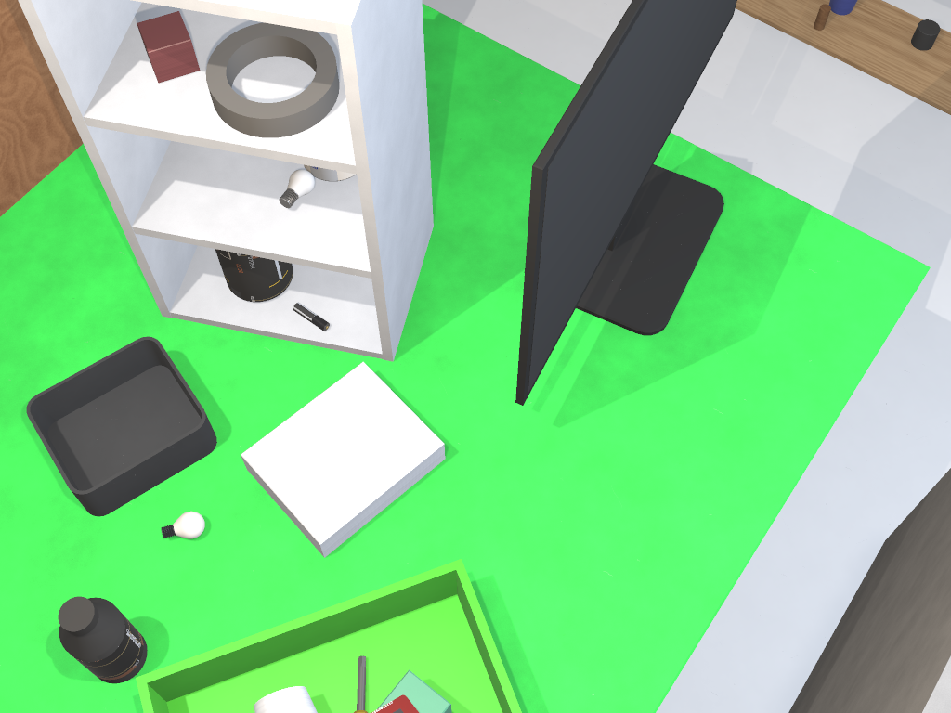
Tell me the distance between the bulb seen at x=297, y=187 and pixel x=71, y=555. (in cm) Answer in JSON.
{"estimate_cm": 42.3}
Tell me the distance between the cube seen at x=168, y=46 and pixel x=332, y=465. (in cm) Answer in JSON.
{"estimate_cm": 41.9}
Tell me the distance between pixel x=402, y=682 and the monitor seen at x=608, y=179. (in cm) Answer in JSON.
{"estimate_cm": 48.3}
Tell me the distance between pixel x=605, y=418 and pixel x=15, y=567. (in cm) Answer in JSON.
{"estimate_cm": 60.5}
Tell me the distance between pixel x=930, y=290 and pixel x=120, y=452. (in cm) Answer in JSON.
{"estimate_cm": 148.5}
